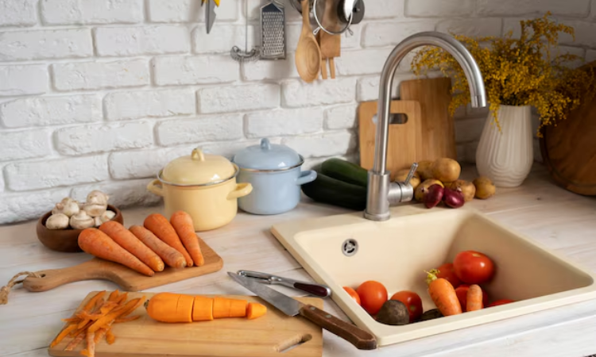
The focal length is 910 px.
What distance is the vegetable peeler located at x=288, y=283 from the camera at in m? 1.65 m.
Please report the distance between the lens and the bowl of mushrooms located at x=75, y=220. (Unit: m) 1.76 m.
What's the depth to the kitchen knife located at x=308, y=313 in m? 1.52 m.
Need depth of the cream enamel pot located at x=201, y=189 from the camera. (Unit: m) 1.84 m.
how far away is the bunch of carrots located at x=145, y=243 from the camera in this shot
(Unit: m) 1.74 m.
Which is the closer of the two, the surface at x=587, y=294 or the surface at x=316, y=19? The surface at x=587, y=294.
Would you say the surface at x=512, y=97 sits under 1 m away from the camera? (yes/no) No.
